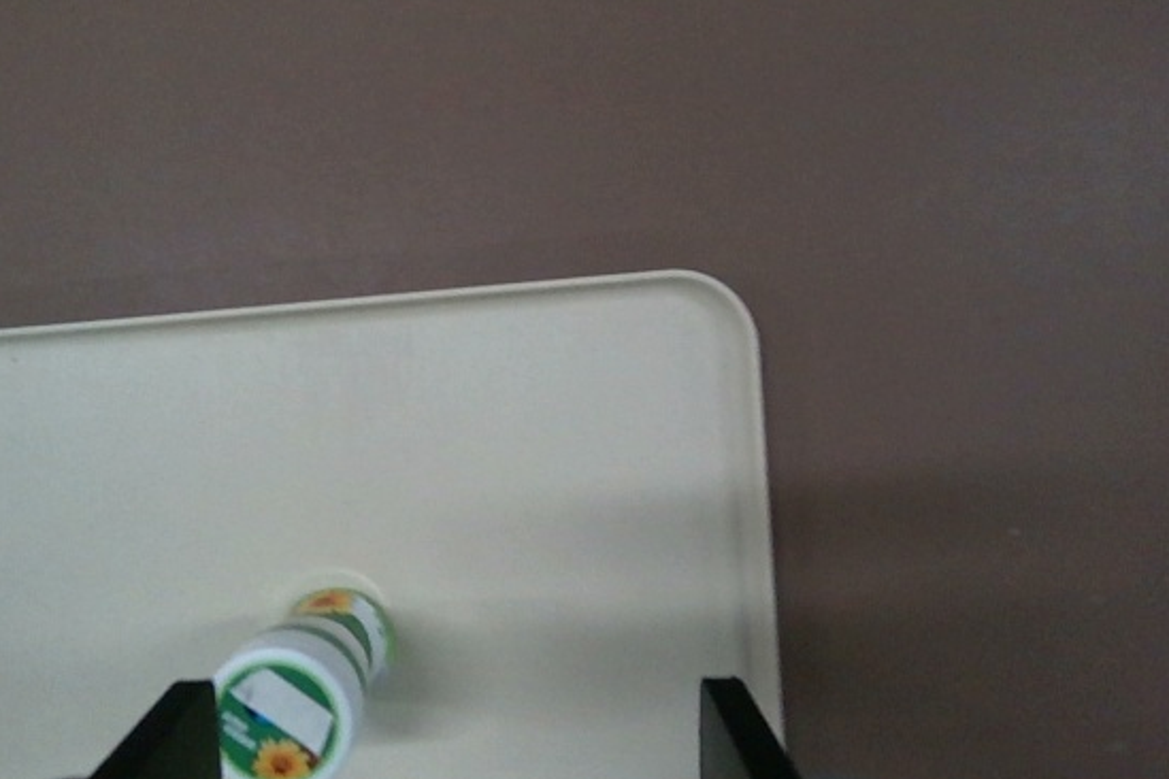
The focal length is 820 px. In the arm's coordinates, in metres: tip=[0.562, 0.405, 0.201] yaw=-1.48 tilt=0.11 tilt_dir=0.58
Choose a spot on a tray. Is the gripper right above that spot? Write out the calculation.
Tray: pixel (531, 460)
Spot straight below the gripper: (520, 508)
Error right in the picture ≈ 0.005 m
Error up in the picture ≈ 0.021 m
Picture right, in the arm's axes = (cos(yaw), sin(yaw)) = (cos(-1.48), sin(-1.48)) = (0.091, -0.996)
Picture up, in the arm's axes = (-sin(yaw), cos(yaw)) = (0.996, 0.091)
Move = error right * picture right + error up * picture up = 0.005 * (0.091, -0.996) + 0.021 * (0.996, 0.091) = (0.021, -0.003) m
Goal = tip + move = (0.562, 0.405) + (0.021, -0.003) = (0.583, 0.402) m
Distance to move = sqrt(0.021^2 + (-0.003)^2) = 0.021 m
Lined up (within 0.02 m)? 0.021 >= 0.02, so no
